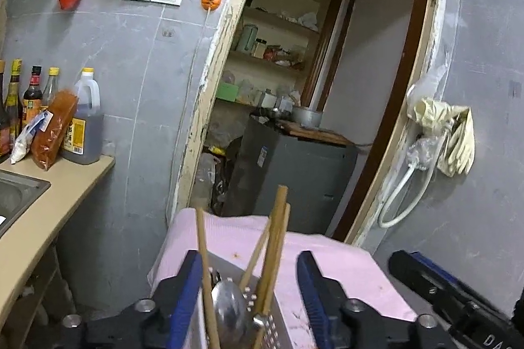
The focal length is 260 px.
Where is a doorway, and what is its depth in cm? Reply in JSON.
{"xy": [316, 90], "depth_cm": 185.7}
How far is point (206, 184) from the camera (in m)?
1.704
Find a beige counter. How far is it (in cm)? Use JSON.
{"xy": [46, 235], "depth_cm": 32.1}
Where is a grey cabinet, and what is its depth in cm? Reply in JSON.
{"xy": [295, 173], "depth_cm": 121.2}
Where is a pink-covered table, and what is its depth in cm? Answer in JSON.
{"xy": [353, 268], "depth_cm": 52.1}
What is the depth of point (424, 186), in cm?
75.9
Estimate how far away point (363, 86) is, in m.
1.342
